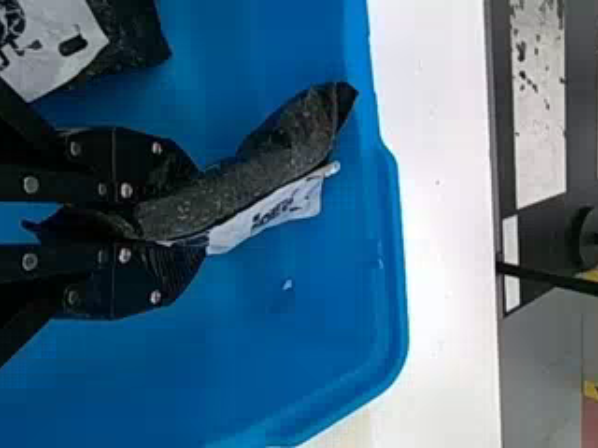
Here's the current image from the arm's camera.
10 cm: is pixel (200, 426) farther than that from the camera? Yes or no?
Yes
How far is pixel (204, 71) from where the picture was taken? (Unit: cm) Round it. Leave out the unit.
21
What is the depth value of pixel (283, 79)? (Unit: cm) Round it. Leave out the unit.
21
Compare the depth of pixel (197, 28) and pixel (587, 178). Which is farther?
pixel (587, 178)
